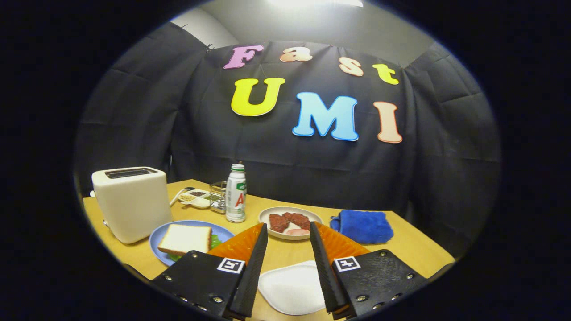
Q1. What depth does the camera see the bottle at <237, 193> at? Report lengths in centimetres. Roughly is fine. Reply in plain English.
A1. Looking through the camera, the bottle at <237, 193> is about 41cm away.

Q2. farther from camera: pixel <371, 89> than the blue cloth at <362, 227>? (yes/no)
A2. yes

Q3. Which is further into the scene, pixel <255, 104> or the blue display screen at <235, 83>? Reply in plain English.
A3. I can't tell, because I don't see any blue display screen.

